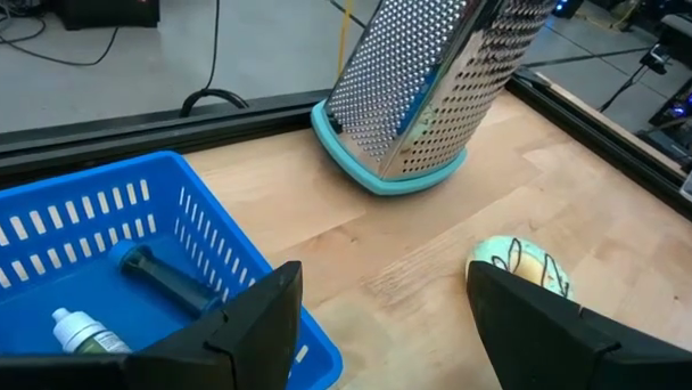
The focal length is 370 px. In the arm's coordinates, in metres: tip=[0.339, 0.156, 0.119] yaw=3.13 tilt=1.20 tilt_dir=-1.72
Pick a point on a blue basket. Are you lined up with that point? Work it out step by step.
Blue basket: at (97, 217)
Going straight down, the gripper lands at: (317, 373)
Gap right in the picture: about -0.123 m
Gap up in the picture: about 0.075 m
Picture right, in the arm's axes = (cos(yaw), sin(yaw)) = (cos(3.13), sin(3.13)) = (-1.000, 0.012)
Picture up, in the arm's axes = (-sin(yaw), cos(yaw)) = (-0.012, -1.000)
Move = gap right * picture right + gap up * picture up = -0.123 * (-1.000, 0.012) + 0.075 * (-0.012, -1.000) = (0.122, -0.076) m
New position = tip + move = (0.339, 0.156) + (0.122, -0.076) = (0.461, 0.080) m
Distance to move = sqrt(0.122^2 + (-0.076)^2) = 0.144 m
Lined up (within 0.02 m)? 0.144 >= 0.02, so no
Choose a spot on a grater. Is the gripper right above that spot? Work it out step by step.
Grater: at (421, 84)
Going straight down, the gripper lands at: (317, 373)
Gap right in the picture: about 0.042 m
Gap up in the picture: about 0.172 m
Picture right, in the arm's axes = (cos(yaw), sin(yaw)) = (cos(3.13), sin(3.13)) = (-1.000, 0.012)
Picture up, in the arm's axes = (-sin(yaw), cos(yaw)) = (-0.012, -1.000)
Move = gap right * picture right + gap up * picture up = 0.042 * (-1.000, 0.012) + 0.172 * (-0.012, -1.000) = (-0.044, -0.171) m
New position = tip + move = (0.339, 0.156) + (-0.044, -0.171) = (0.295, -0.015) m
Distance to move = sqrt((-0.044)^2 + (-0.171)^2) = 0.177 m
Lined up (within 0.02 m)? 0.177 >= 0.02, so no
